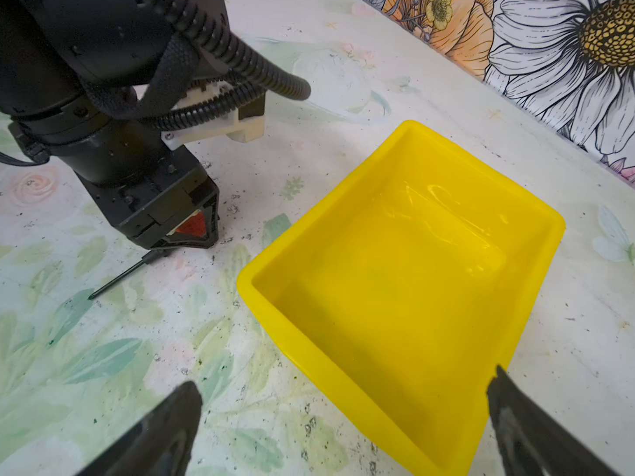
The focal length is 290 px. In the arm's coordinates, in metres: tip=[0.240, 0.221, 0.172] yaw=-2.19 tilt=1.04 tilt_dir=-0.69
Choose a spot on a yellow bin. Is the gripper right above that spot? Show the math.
Yellow bin: pixel (392, 291)
Where the gripper would land: (318, 413)
Error right in the picture ≈ 0.068 m
Error up in the picture ≈ 0.094 m
Picture right, in the arm's axes = (cos(yaw), sin(yaw)) = (cos(-2.19), sin(-2.19)) = (-0.580, -0.814)
Picture up, in the arm's axes = (-sin(yaw), cos(yaw)) = (0.814, -0.580)
Move = error right × picture right + error up × picture up = 0.068 × (-0.580, -0.814) + 0.094 × (0.814, -0.580) = (0.037, -0.110) m
New position = tip + move = (0.240, 0.221) + (0.037, -0.110) = (0.277, 0.111) m
Distance to move = √(0.037² + (-0.110)²) = 0.116 m
Lined up (within 0.02 m)? 0.116 ≥ 0.02, so no
